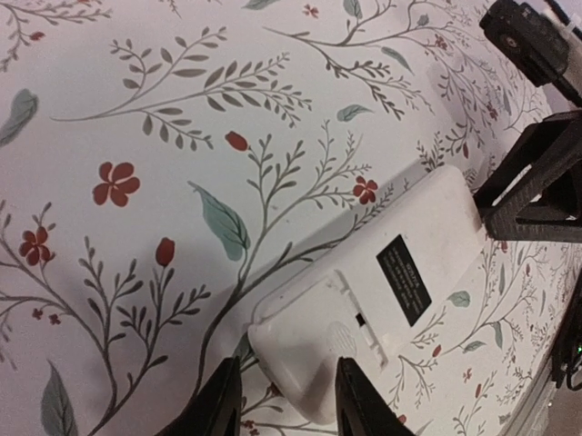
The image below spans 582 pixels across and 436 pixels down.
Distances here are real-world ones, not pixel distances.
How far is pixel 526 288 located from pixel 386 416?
0.775ft

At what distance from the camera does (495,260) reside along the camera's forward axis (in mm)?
186

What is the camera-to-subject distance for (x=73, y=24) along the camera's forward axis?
0.298 feet

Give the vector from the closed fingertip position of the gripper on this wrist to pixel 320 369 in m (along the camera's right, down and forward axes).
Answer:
(0.011, 0.001, 0.004)

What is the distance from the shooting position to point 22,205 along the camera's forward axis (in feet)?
0.26

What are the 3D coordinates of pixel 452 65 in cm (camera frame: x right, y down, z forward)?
(12.8, -11.5, 20.1)

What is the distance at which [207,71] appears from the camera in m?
0.12

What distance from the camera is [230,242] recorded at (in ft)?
0.36

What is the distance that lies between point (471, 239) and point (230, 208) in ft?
0.41

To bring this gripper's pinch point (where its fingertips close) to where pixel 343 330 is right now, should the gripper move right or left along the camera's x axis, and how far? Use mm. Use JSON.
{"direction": "right", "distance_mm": 19}

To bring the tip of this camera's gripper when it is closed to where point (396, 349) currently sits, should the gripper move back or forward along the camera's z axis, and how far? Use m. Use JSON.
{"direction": "forward", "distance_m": 0.020}

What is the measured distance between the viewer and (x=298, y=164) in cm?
12.6

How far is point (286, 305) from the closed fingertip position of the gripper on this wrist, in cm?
2.3

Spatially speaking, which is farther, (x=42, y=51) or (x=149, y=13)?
(x=149, y=13)

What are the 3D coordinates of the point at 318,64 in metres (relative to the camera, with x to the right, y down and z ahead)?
(0.015, -0.073, 0.140)

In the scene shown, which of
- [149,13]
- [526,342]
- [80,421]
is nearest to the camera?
[80,421]

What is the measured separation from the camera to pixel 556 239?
12.3 centimetres

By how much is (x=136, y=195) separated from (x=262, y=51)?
0.08 metres

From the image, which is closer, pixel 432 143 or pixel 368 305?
pixel 368 305

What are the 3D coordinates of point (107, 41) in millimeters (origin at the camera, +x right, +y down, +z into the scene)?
(-73, -70, 97)

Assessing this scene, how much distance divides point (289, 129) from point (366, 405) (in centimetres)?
10.5

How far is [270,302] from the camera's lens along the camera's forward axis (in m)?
0.10

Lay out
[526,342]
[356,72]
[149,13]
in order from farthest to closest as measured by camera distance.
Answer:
[526,342] > [356,72] > [149,13]

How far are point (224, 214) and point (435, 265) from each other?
3.71 inches

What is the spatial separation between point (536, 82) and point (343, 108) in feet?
0.41

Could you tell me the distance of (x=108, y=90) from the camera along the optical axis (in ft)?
0.32

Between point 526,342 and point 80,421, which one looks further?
point 526,342
